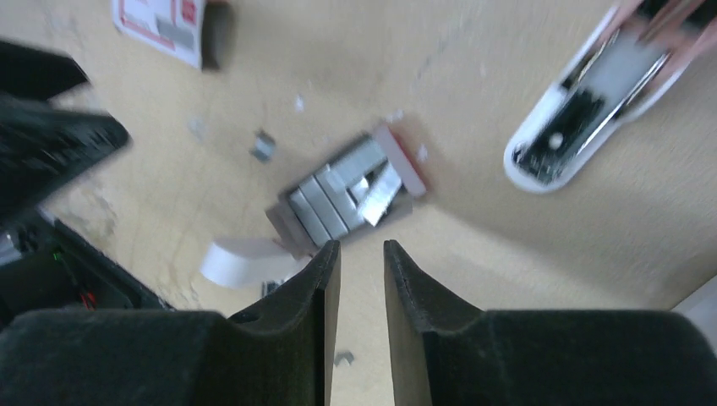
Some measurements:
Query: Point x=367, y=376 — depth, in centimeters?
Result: approx. 24 cm
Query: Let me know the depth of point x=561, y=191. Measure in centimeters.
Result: approx. 15 cm
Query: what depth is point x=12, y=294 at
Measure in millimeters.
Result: approx. 320 mm
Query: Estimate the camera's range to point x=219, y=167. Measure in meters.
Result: approx. 0.24 m
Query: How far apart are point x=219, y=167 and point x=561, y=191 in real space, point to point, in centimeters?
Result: approx. 20 cm
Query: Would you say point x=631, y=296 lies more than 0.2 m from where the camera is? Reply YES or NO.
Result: NO
